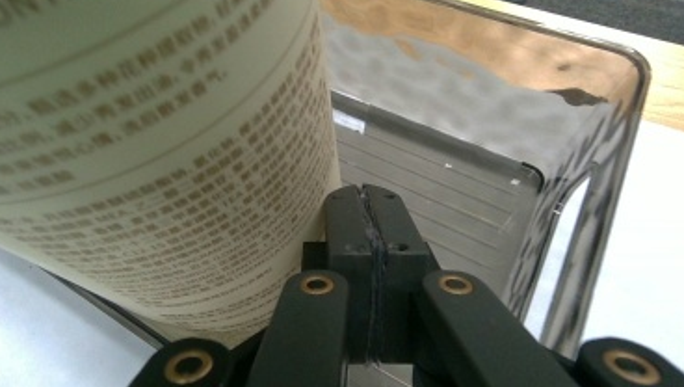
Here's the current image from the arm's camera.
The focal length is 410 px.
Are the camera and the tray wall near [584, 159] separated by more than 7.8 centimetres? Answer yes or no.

yes

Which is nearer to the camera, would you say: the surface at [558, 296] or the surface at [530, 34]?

the surface at [558, 296]

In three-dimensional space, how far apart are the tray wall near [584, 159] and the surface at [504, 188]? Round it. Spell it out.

five centimetres

